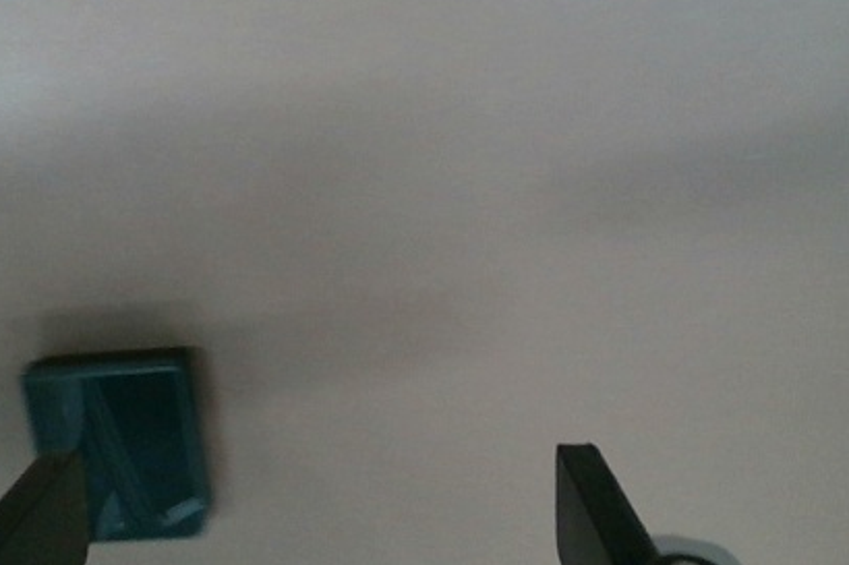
How far does the camera sit from the small dark rounded-corner rectangular phone?
A: 19.0 centimeters B: 33.7 centimeters
B
Can you confirm the small dark rounded-corner rectangular phone lies to the right of the end effector?
A: No B: Yes
A
